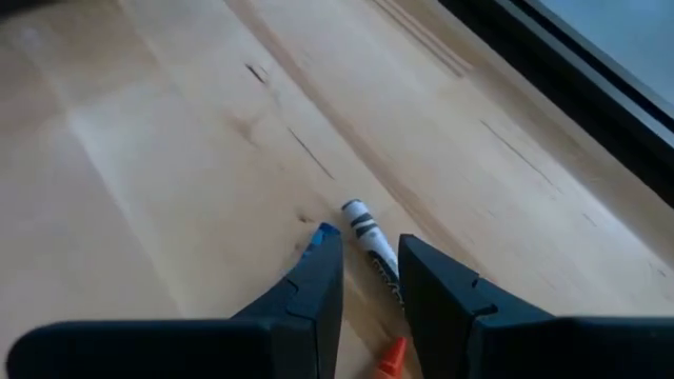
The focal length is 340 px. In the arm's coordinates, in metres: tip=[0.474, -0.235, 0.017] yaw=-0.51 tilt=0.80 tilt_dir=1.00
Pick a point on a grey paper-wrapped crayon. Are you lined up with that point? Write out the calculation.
Grey paper-wrapped crayon: pixel (371, 247)
Where the gripper would land if lowered straight down: (370, 259)
Gap right in the picture ≈ 0.000 m
Gap up in the picture ≈ 0.004 m
Picture right, in the arm's axes = (cos(yaw), sin(yaw)) = (cos(-0.51), sin(-0.51)) = (0.873, -0.488)
Picture up, in the arm's axes = (-sin(yaw), cos(yaw)) = (0.488, 0.873)
Move = gap right × picture right + gap up × picture up = 0.000 × (0.873, -0.488) + 0.004 × (0.488, 0.873) = (0.002, 0.003) m
Target = tip + move = (0.474, -0.235) + (0.002, 0.003) = (0.476, -0.232) m
Length of the move = √(0.002² + 0.003²) = 0.004 m
Lined up (within 0.02 m)? 0.004 < 0.02, so yes
